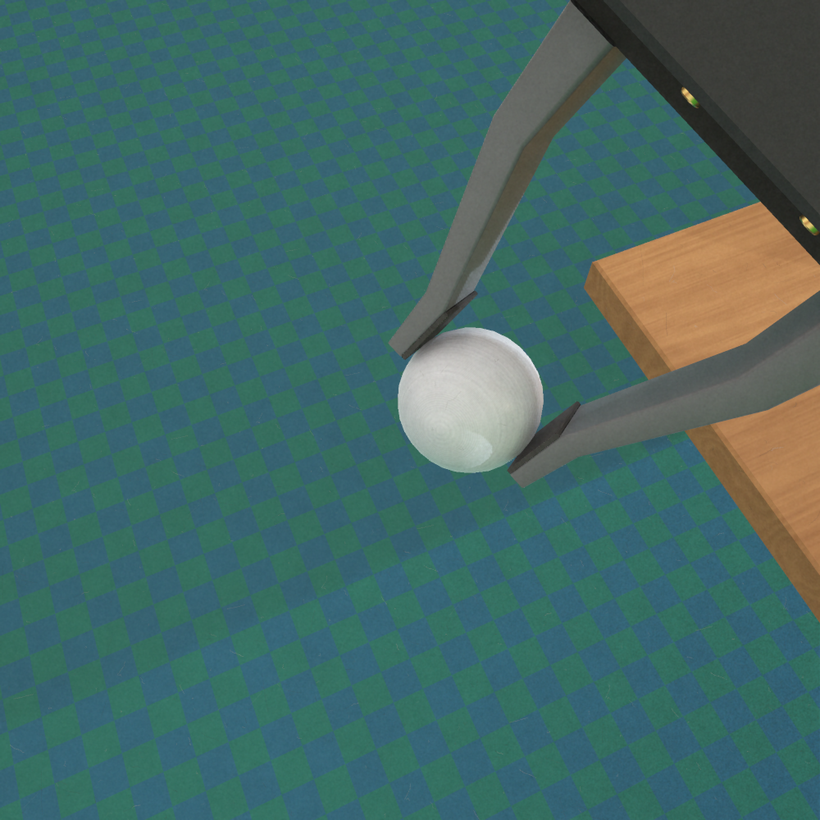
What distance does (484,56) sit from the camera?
1870mm

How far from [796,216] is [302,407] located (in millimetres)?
1247

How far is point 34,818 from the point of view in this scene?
1045 millimetres

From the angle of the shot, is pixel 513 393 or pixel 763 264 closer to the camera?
pixel 513 393

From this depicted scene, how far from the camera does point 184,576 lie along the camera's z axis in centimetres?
121.6

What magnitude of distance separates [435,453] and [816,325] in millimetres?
99

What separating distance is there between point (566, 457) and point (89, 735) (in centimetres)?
113.0

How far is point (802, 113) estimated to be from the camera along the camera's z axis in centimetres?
13.3

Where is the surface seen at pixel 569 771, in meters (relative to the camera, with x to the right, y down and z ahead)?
(0.230, 0.520, 1.081)

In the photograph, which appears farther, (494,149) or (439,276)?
(439,276)

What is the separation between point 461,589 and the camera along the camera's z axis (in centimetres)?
120.9

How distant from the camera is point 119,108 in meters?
1.76

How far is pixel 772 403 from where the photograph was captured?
0.563 feet

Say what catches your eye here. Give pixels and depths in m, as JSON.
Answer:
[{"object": "ball", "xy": [470, 400], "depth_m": 0.201}]

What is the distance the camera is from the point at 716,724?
1.11 m

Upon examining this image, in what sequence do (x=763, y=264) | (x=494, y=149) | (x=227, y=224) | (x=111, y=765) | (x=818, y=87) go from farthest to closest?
(x=227, y=224) → (x=111, y=765) → (x=763, y=264) → (x=494, y=149) → (x=818, y=87)

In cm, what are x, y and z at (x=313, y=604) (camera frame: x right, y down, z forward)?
(-15.3, 31.0, 119.5)

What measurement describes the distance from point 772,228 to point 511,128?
1.291ft
